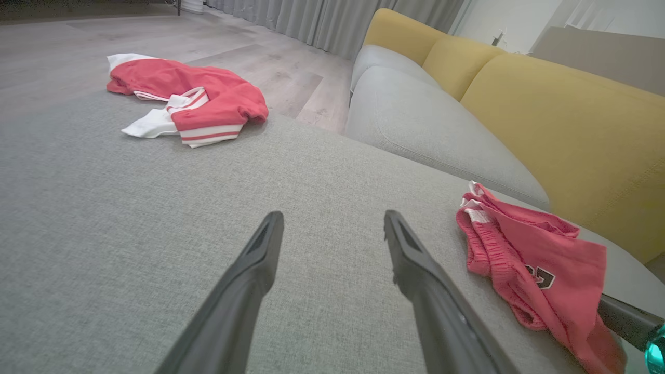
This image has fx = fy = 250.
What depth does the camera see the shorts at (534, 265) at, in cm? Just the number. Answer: 22.3
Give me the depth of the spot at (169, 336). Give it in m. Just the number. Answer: 0.144
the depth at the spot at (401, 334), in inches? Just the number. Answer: 7.3
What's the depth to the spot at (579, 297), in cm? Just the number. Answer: 19.7
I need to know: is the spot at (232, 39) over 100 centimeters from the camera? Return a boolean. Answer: true
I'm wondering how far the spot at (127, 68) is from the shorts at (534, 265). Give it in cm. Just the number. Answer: 53.3
